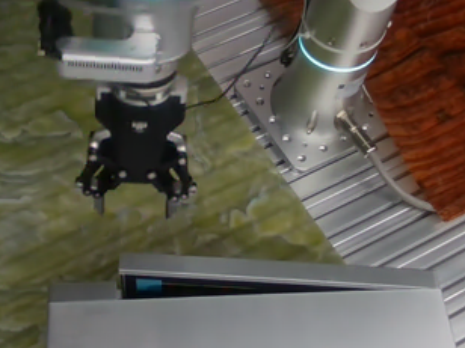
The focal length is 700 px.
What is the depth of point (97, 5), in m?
0.617
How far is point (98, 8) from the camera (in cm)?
61.5
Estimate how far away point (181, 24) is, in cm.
61.3
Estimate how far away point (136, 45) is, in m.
0.617
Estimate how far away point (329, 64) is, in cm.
107.5
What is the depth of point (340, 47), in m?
1.039
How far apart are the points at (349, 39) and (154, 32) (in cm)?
51.2
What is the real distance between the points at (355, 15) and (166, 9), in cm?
48.4
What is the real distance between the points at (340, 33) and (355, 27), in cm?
2.4
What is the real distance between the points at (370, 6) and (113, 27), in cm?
50.0
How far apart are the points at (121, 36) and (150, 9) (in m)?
0.038
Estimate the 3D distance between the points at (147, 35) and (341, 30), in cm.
50.1
